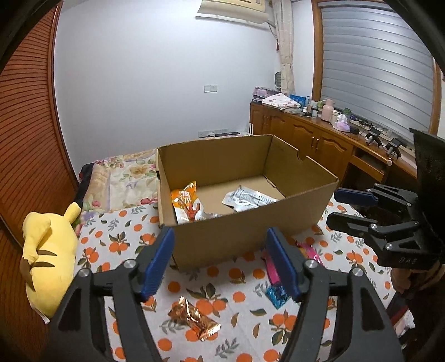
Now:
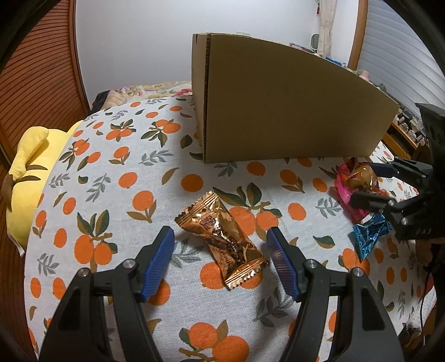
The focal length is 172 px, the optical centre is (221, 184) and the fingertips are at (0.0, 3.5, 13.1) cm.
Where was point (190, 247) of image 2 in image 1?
[178, 323]
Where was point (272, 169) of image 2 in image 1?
[223, 270]
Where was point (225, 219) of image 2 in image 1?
[192, 311]
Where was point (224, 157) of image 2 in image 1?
[192, 266]
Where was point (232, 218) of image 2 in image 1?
[197, 309]
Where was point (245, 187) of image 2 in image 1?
[205, 286]
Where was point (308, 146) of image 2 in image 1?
[254, 240]
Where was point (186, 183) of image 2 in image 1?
[171, 287]
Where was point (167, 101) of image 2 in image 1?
[147, 210]
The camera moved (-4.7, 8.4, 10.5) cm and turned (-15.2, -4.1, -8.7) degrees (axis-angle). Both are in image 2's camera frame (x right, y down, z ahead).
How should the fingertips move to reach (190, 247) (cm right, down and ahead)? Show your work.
Same point in image 1: (178, 323)
Lens distortion: too large to triangulate
Depth ≈ 11.7 cm
Right of the camera ≈ -2.2 cm
Down from the camera ≈ 4.5 cm
From the fingertips = (right, down, depth) − fingertips = (-2.2, 4.5, 11.7) − (0.0, 3.5, 13.1) = (-2.2, 1.0, -1.4) cm
Would closing now pinch that exact spot? maybe
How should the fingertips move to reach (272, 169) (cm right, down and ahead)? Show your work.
Same point in image 1: (223, 270)
Lens distortion: too large to triangulate
Depth ≈ 17.5 cm
Right of the camera ≈ 5.4 cm
Down from the camera ≈ -1.6 cm
From the fingertips = (right, down, depth) − fingertips = (5.4, -1.6, 17.5) − (0.0, 3.5, 13.1) = (5.4, -5.1, 4.4) cm
Would closing now pinch that exact spot? no
